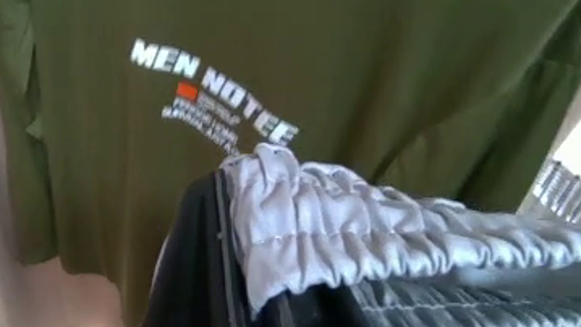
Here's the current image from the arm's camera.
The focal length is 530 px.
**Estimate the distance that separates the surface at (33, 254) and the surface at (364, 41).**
535 mm

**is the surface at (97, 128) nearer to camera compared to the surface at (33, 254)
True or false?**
True

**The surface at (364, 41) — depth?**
331 mm

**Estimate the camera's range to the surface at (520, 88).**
303 mm

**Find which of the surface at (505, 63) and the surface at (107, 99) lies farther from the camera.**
The surface at (107, 99)

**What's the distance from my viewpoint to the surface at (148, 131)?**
460 mm

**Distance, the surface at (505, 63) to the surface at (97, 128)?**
351 mm

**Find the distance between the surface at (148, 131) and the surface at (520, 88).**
289 mm

